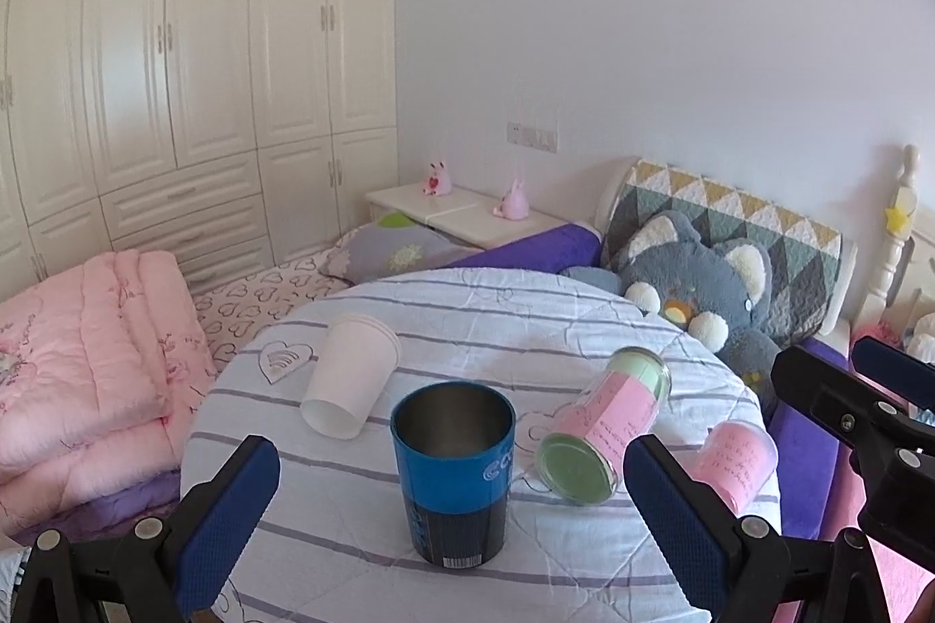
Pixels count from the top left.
- Consider two statements: the small pink cup at (737, 458) is to the right of the white paper cup at (361, 351), and the small pink cup at (737, 458) is to the left of the white paper cup at (361, 351). Which statement fails, the second claim or the first claim?
A) the first claim
B) the second claim
- B)
- If you nudge a selection box from the white paper cup at (361, 351) to the small pink cup at (737, 458) on this image using arrow keys, do you press left or right?
A) left
B) right
- B)
- A rope from the camera is just long enough to reach the white paper cup at (361, 351). Would it reach the small pink cup at (737, 458) too?
A) no
B) yes
- B)
